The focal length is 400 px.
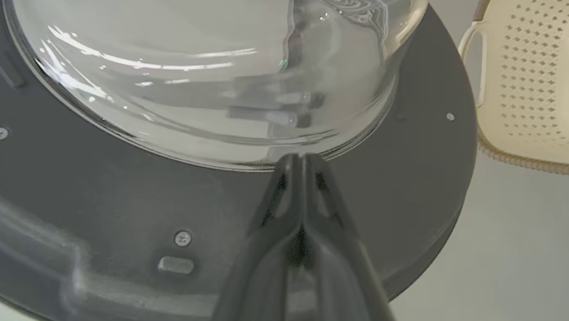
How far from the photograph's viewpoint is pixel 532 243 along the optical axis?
52.9 centimetres

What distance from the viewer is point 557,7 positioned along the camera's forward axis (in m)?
0.409

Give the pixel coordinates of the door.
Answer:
(10, 195)

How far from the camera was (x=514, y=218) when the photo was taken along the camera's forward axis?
56.0 centimetres

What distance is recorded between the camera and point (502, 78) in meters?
0.440

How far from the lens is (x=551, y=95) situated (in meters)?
0.445

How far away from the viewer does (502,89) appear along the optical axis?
44.0cm

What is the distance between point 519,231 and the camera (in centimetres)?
54.9

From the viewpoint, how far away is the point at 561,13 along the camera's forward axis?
0.414 m
